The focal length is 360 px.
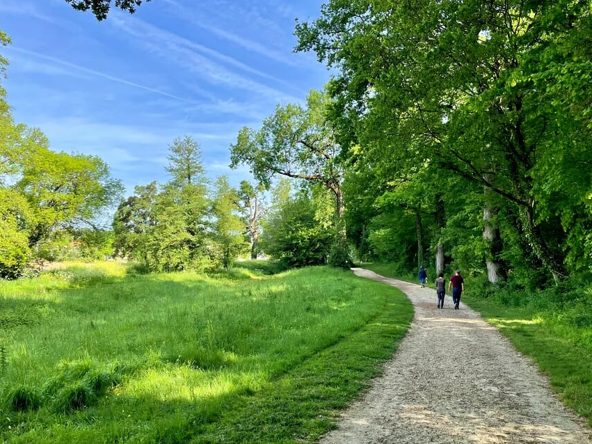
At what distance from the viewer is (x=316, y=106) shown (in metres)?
33.5

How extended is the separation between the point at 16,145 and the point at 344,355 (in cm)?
2176

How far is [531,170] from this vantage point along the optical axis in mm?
12750

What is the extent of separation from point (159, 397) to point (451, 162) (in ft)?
43.7

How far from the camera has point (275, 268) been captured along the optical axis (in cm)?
4419

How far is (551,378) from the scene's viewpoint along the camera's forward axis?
22.4 feet

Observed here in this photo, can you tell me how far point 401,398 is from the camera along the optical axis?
588 cm

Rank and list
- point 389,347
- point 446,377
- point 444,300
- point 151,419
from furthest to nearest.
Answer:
point 444,300, point 389,347, point 446,377, point 151,419

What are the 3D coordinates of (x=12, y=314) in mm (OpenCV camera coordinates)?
(-11861, 3857, 14703)

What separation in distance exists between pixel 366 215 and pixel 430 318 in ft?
87.7

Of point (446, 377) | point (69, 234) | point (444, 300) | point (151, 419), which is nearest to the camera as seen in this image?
point (151, 419)

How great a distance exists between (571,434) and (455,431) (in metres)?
1.41

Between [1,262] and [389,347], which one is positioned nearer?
[389,347]

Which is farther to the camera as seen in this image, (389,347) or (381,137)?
(381,137)

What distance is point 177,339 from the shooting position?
8478 millimetres

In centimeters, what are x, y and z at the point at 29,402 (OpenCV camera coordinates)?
(-386, 261, 508)

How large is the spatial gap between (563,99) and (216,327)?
389 inches

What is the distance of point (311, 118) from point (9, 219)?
23753mm

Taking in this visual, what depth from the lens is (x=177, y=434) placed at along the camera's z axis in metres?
4.37

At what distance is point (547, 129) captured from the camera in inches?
510

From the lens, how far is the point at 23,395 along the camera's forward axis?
5098mm

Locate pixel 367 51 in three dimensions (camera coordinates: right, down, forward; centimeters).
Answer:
(256, -617, 1338)

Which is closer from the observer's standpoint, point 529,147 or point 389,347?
point 389,347
